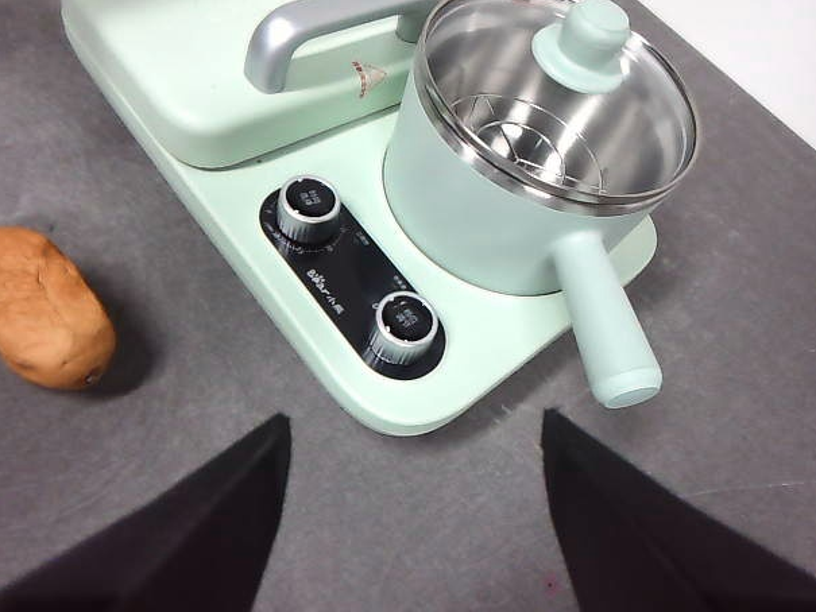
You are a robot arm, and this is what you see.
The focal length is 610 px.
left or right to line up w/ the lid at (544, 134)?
right
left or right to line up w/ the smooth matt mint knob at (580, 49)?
right
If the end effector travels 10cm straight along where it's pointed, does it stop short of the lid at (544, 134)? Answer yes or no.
yes
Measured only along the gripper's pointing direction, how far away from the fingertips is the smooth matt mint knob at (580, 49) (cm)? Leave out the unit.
20.7
